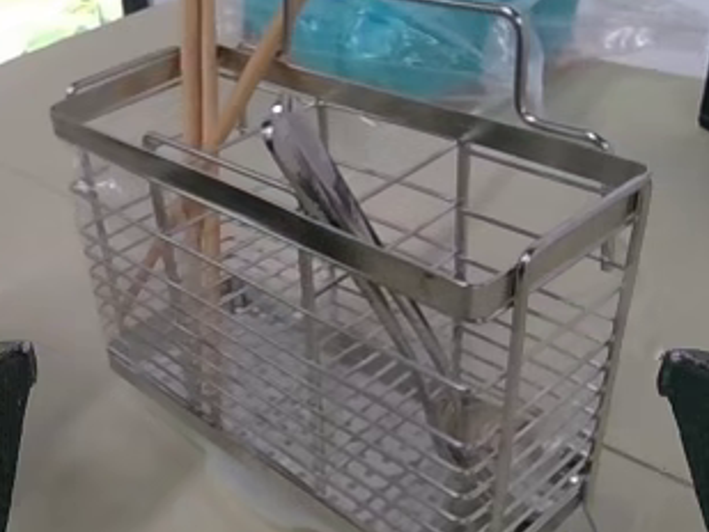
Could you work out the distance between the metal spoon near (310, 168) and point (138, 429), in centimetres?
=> 17.1
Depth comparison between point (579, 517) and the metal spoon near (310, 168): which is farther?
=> point (579, 517)
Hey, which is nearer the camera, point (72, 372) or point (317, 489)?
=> point (317, 489)
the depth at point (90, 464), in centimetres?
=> 36.3
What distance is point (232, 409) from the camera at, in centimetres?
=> 36.4
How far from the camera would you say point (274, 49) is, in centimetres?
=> 35.2
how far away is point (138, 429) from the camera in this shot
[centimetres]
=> 37.9
